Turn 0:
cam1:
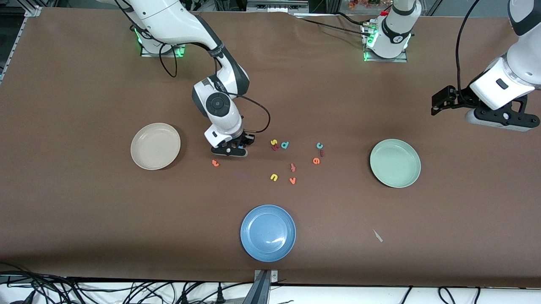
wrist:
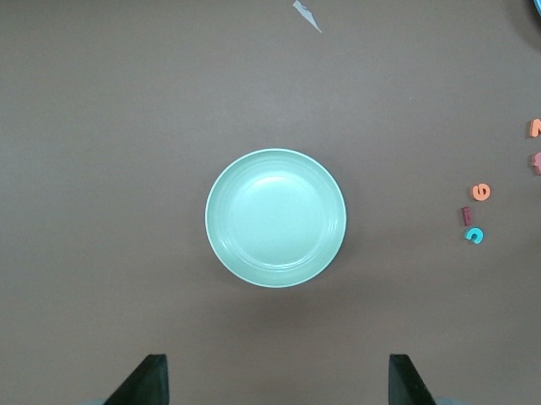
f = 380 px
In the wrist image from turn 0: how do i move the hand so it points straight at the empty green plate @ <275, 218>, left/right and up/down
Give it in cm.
3.1 centimeters left, 3.1 centimeters up
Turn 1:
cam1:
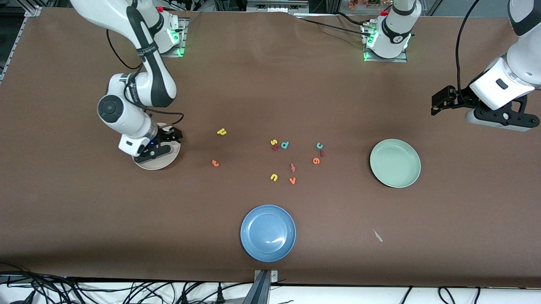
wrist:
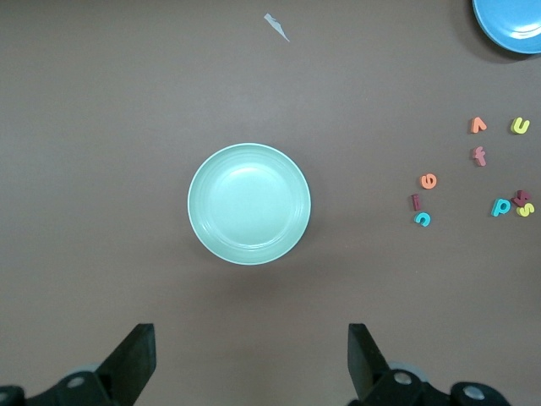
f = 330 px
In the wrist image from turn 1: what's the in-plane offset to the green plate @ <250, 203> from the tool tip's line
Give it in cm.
2.8 centimeters left, 3.4 centimeters up
